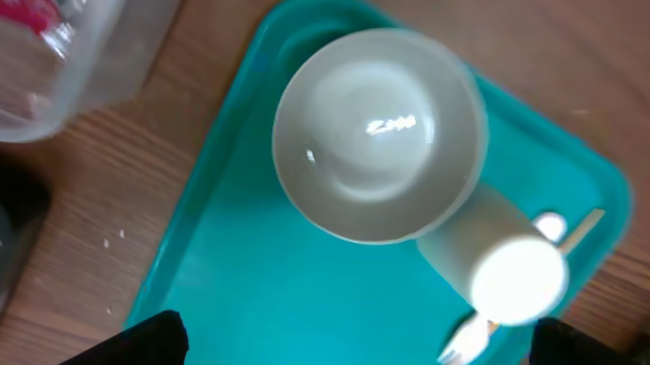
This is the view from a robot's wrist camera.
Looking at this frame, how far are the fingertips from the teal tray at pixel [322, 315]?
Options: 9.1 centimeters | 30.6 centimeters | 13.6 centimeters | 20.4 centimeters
20.4 centimeters
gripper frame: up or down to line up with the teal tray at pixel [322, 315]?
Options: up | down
down
